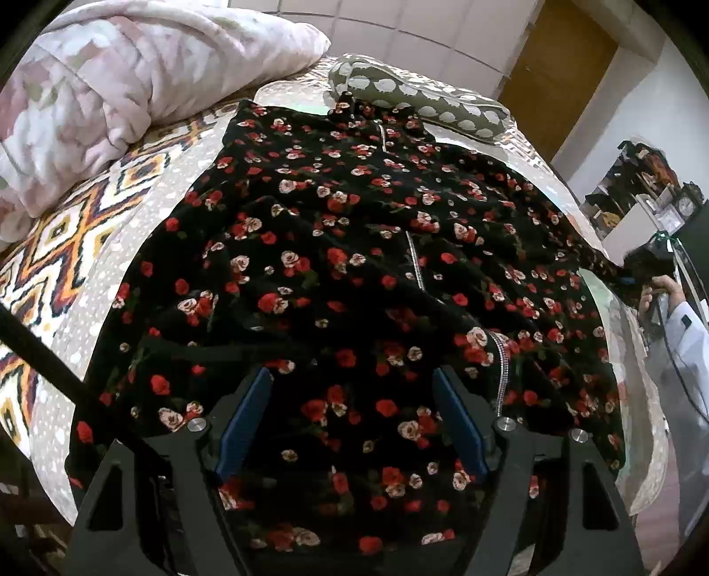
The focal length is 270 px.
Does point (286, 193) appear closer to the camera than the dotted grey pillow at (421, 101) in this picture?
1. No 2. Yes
2
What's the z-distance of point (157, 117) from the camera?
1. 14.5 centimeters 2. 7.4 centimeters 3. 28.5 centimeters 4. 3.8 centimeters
3
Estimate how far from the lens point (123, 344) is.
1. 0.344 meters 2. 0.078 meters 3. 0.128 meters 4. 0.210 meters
3
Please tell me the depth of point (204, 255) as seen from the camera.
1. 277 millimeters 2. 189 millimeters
2
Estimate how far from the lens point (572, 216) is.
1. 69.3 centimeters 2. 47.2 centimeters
2
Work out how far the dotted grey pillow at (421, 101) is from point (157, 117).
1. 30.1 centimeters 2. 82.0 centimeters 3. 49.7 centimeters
3
